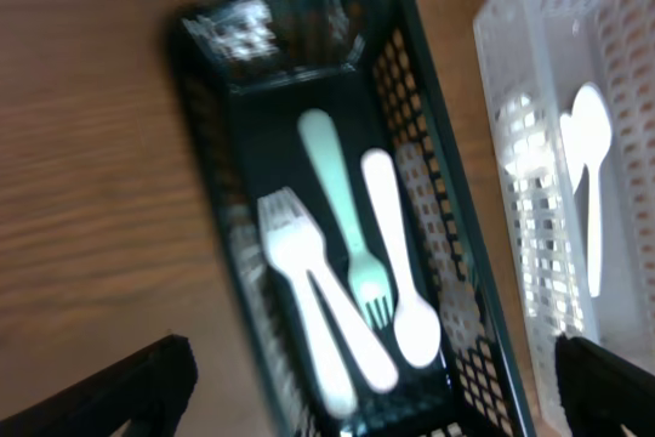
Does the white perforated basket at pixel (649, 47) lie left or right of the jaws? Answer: right
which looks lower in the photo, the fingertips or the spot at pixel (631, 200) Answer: the fingertips
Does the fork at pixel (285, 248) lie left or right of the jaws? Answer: left
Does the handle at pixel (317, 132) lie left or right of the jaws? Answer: left
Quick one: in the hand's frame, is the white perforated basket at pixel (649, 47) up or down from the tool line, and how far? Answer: 2.3 inches up
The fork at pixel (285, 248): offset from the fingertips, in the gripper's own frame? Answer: 2.2 inches left, 2.4 inches down, 6.2 inches forward
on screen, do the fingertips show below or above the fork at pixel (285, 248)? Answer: below
